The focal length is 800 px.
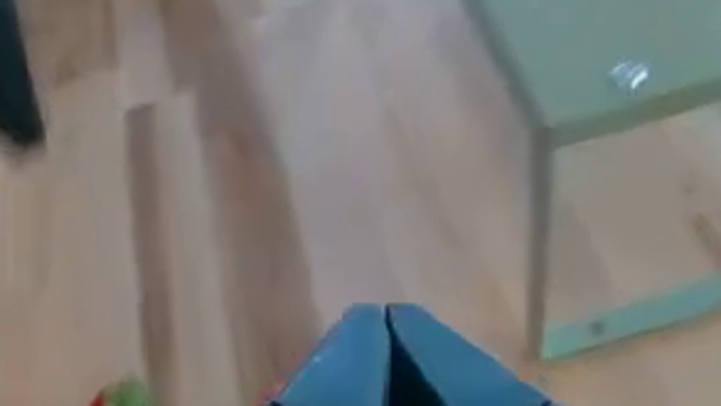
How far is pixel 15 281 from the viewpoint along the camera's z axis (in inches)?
16.50

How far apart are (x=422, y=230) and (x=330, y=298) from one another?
0.189 ft

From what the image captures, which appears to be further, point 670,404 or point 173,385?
point 173,385

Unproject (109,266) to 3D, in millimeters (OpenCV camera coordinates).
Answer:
(-133, 34, 415)

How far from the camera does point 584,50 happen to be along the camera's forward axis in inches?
9.86

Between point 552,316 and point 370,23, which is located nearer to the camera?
point 552,316

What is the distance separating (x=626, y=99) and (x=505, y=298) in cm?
15.3

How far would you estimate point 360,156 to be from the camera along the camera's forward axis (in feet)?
1.424

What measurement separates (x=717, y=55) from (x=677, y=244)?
0.498ft

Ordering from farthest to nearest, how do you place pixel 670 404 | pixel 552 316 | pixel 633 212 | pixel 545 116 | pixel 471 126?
1. pixel 471 126
2. pixel 633 212
3. pixel 552 316
4. pixel 670 404
5. pixel 545 116

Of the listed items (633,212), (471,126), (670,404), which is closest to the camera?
(670,404)

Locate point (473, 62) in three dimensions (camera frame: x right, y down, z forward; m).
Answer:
(0.064, -0.081, 0.461)

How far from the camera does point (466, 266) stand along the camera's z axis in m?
0.383

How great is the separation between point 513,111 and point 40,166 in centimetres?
27.7

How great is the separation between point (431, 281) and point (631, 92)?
0.166 meters

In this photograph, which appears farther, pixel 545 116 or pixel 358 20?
pixel 358 20

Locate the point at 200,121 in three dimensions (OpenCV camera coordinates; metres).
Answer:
(-0.095, -0.048, 0.468)

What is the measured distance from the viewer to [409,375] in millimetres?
84

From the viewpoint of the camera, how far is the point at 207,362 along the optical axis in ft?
1.228

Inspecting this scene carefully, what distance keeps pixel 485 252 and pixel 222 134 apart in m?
0.170

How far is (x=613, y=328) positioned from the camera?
1.159ft

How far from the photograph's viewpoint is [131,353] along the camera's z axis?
0.383 meters

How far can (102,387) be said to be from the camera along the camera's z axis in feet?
1.228
